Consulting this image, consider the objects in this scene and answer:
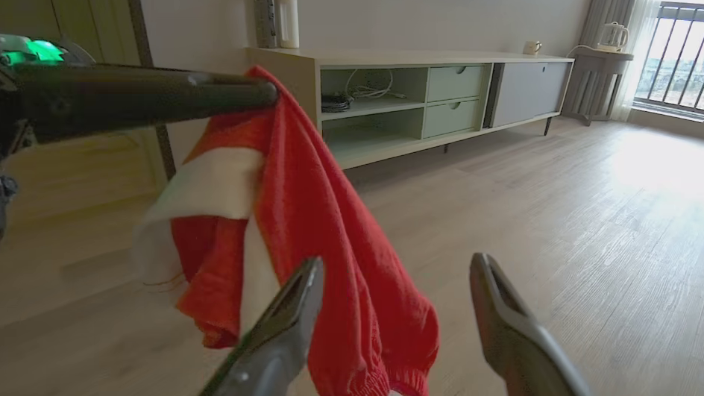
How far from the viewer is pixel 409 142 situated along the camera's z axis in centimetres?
154.1

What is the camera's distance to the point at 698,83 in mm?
2651

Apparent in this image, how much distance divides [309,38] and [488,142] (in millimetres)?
1263

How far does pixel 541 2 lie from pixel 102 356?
2972mm

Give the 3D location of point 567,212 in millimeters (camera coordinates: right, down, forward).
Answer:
(861, 60, 1381)

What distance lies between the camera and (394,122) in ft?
5.43

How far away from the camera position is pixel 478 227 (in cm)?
127.4

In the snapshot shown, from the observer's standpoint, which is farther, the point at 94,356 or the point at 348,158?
the point at 348,158

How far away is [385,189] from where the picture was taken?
1.56 metres

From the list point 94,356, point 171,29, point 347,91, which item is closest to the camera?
point 94,356

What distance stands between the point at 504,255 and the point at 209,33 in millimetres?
1252

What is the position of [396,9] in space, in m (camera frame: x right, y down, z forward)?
(0.216, -0.909, 1.770)

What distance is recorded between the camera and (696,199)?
1.52 m

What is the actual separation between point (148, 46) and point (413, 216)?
103.6cm

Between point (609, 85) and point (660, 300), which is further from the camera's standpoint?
point (609, 85)

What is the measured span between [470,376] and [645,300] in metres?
0.60

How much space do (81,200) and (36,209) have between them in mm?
135

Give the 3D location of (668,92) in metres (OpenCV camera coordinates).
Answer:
(2.666, -0.895, 2.803)

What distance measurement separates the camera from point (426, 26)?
191.4 cm

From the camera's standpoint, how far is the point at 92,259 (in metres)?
1.12

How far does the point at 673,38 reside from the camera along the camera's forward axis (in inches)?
106.79

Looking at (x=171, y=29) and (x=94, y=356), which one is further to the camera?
(x=171, y=29)

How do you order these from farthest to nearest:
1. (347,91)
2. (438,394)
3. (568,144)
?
(568,144) → (347,91) → (438,394)
